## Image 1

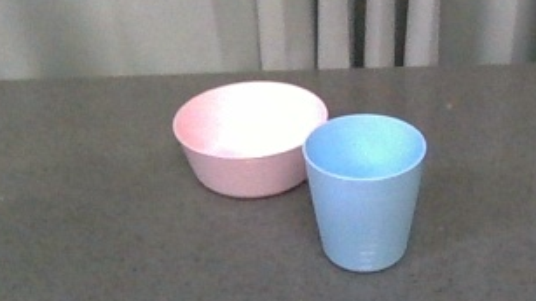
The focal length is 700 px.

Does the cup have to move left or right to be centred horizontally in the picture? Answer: left
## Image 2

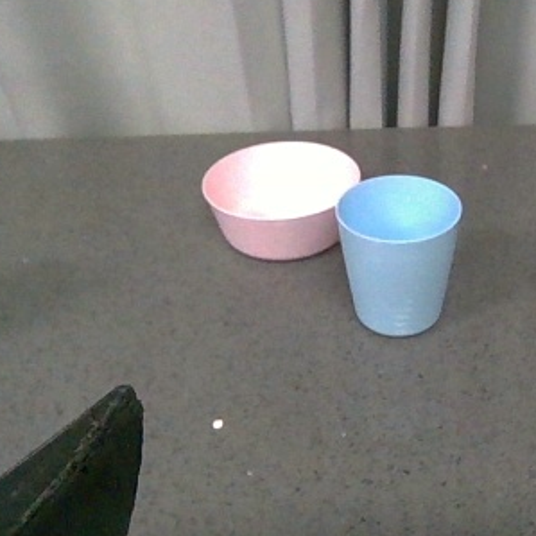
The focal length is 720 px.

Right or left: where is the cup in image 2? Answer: right
